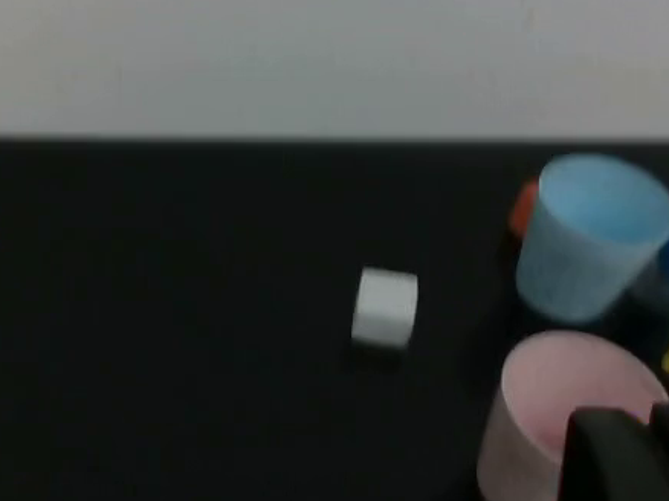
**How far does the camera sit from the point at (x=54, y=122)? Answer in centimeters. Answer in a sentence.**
In this image, the depth of the point at (x=54, y=122) is roughly 65.1 cm.

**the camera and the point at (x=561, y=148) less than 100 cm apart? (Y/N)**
Y

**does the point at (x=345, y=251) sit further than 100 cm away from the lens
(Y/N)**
N

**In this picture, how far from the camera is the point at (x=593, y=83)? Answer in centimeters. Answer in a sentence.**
The point at (x=593, y=83) has a depth from the camera of 70.2 cm.

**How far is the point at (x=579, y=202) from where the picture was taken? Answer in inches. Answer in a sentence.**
The estimated depth of the point at (x=579, y=202) from the camera is 22.5 in.

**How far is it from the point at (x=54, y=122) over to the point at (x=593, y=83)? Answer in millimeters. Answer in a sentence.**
The vector from the point at (x=54, y=122) to the point at (x=593, y=83) has a length of 395 mm.

